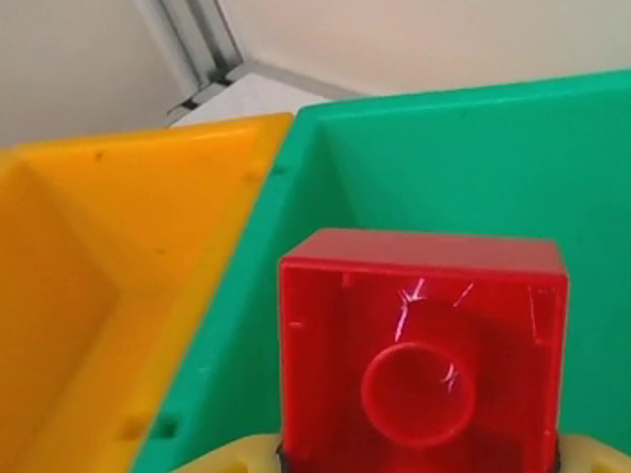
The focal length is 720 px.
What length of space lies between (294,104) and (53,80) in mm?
168

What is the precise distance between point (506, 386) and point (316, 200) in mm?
152

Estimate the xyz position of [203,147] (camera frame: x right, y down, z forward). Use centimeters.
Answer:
(-3.8, -3.1, 25.2)

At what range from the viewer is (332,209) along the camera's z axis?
235 millimetres

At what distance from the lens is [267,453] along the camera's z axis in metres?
0.088

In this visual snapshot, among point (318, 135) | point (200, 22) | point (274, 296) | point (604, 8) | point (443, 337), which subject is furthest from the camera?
point (200, 22)

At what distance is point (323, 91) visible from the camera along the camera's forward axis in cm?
43.3

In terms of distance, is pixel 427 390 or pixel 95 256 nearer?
pixel 427 390

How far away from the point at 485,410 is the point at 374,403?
0.012m

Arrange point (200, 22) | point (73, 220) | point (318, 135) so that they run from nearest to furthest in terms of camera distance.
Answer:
point (318, 135) → point (73, 220) → point (200, 22)

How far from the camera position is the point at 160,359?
0.575 ft

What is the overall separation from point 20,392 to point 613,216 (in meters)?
0.216

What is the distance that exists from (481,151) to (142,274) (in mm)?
156

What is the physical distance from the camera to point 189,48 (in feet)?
1.662

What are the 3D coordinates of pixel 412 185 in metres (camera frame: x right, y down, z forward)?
(0.033, -0.017, 0.239)

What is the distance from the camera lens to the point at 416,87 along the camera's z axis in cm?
37.9

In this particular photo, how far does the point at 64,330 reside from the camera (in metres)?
0.292

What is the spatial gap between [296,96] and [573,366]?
0.830 ft

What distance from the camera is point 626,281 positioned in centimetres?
21.6

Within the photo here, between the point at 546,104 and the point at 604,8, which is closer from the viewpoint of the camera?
the point at 546,104

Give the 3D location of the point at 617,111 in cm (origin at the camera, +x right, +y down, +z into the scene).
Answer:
(8.8, -3.6, 19.8)

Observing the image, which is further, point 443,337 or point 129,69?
point 129,69

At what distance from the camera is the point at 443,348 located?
0.245 ft
